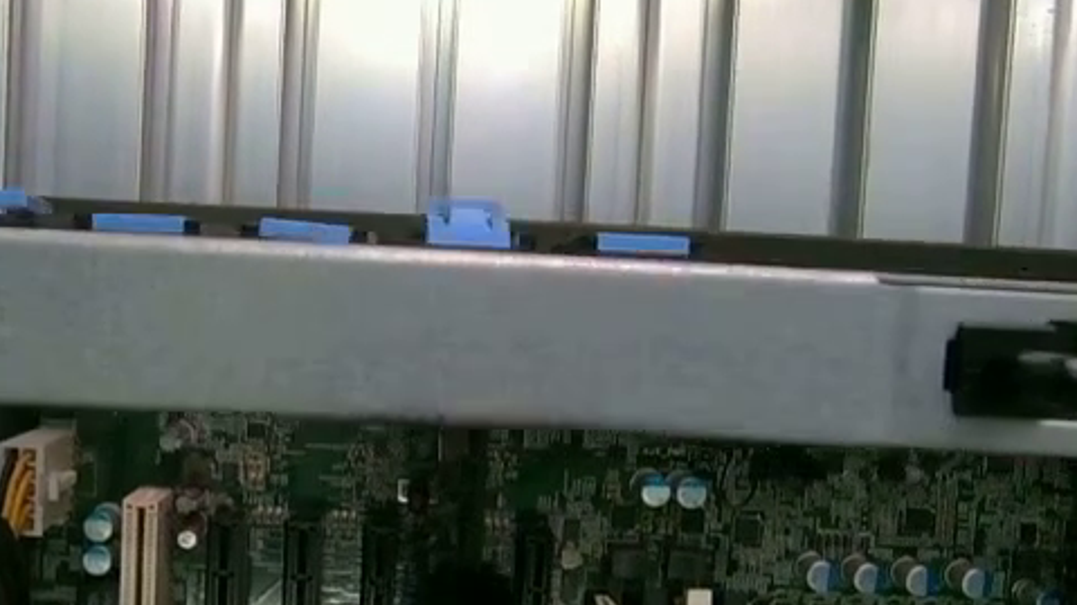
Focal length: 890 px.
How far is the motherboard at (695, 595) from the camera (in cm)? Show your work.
Actual size: about 27.4 cm
Endpoints: (31, 583), (1063, 602)
Size in pixels = sqrt((1063 - 31)^2 + (602 - 583)^2) = 1032 px
Depth = focal length * actual size / size in pixels = 890 * 27.4 / 1032 = 23.6 cm
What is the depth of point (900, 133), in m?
0.250
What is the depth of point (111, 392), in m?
0.085
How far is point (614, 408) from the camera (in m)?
0.085
